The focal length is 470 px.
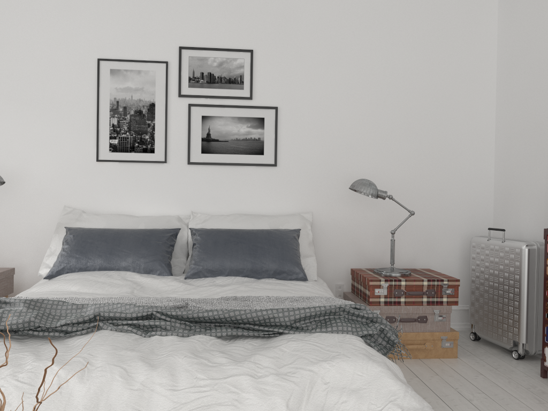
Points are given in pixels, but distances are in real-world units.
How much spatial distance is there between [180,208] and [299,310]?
2058mm

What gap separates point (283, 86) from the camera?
153 inches

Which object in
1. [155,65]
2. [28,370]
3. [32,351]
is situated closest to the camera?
[28,370]

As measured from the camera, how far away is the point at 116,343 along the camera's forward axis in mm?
1802

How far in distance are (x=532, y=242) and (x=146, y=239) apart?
2.66 meters

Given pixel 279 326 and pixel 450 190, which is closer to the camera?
pixel 279 326

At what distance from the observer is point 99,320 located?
2005 millimetres

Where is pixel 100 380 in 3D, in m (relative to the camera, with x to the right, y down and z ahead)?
(-0.57, 0.58, 1.57)

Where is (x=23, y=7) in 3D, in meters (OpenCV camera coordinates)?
(-1.95, -1.54, 3.69)

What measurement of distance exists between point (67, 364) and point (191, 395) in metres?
0.45

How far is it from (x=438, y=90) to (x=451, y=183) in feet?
2.60

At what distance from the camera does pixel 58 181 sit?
3.73 meters

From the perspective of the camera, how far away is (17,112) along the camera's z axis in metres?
3.70

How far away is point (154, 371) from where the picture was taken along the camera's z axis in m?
1.61

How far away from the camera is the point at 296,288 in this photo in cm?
288

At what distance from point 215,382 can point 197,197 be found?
7.81 ft

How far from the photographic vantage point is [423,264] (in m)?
4.02

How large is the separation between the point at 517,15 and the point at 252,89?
2.19m

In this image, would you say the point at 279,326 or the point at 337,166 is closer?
the point at 279,326

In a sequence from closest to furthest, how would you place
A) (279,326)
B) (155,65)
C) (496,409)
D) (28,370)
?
1. (28,370)
2. (279,326)
3. (496,409)
4. (155,65)

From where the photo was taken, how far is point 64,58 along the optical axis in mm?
3723

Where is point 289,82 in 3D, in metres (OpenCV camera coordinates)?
(0.13, -1.01, 3.89)

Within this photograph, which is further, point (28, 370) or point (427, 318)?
point (427, 318)
